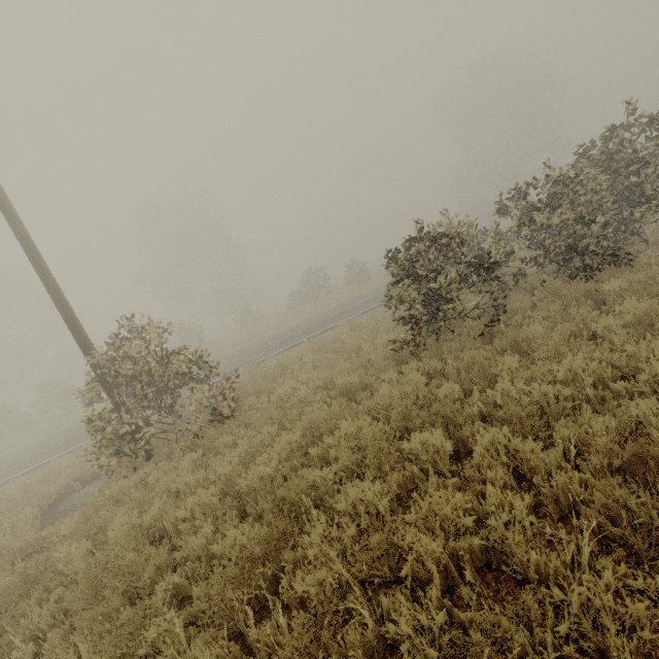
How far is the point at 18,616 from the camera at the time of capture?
4602mm

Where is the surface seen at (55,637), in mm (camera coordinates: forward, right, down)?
(4113, -3426, 3850)

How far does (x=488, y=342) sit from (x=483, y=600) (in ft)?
18.7

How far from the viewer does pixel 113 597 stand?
4047 millimetres

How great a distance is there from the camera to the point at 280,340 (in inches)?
696

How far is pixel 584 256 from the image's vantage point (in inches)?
299

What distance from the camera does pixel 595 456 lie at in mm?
3510

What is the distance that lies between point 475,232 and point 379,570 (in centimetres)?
612

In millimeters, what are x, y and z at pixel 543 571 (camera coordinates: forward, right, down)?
(2660, 1725, 1958)

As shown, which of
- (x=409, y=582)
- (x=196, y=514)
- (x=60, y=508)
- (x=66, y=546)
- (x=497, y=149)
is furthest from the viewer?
(x=497, y=149)

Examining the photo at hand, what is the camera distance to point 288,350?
1534 cm

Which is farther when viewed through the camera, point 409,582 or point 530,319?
point 530,319

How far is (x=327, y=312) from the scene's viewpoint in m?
20.8

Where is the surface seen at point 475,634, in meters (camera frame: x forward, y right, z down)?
(2.24, 0.99, 2.08)

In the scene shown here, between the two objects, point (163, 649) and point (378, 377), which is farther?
point (378, 377)

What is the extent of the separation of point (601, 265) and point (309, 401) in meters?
7.65

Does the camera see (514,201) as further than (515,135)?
No

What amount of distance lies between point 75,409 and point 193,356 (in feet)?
65.3

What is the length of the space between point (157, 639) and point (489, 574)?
3.58 metres

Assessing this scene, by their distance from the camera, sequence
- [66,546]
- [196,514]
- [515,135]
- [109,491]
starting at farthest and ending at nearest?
[515,135] → [109,491] → [66,546] → [196,514]

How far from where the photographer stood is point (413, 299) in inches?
297
